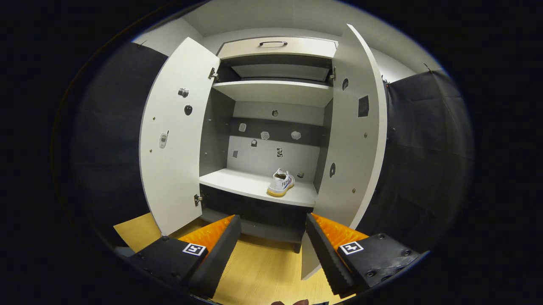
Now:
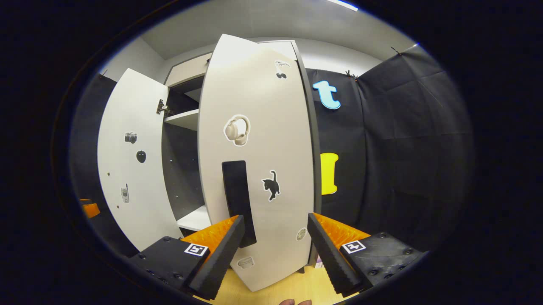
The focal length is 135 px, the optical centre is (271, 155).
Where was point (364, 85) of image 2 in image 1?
[394, 92]
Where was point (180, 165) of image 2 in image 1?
[216, 127]
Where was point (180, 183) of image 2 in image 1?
[211, 142]
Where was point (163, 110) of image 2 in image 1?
[213, 76]
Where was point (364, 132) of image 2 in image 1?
hidden
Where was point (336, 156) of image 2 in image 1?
hidden
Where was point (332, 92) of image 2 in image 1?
hidden
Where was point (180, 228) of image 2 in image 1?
[199, 185]
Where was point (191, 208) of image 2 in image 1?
[213, 168]
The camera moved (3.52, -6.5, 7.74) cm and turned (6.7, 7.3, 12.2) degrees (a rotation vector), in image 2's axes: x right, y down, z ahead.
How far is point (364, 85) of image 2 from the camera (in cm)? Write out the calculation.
Match in image 1: (394, 92)
Lens distortion: too large to triangulate
Depth ≈ 81.6 cm
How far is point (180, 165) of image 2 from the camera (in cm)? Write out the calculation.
Match in image 1: (216, 127)
Lens distortion: too large to triangulate
Depth ≈ 47.8 cm
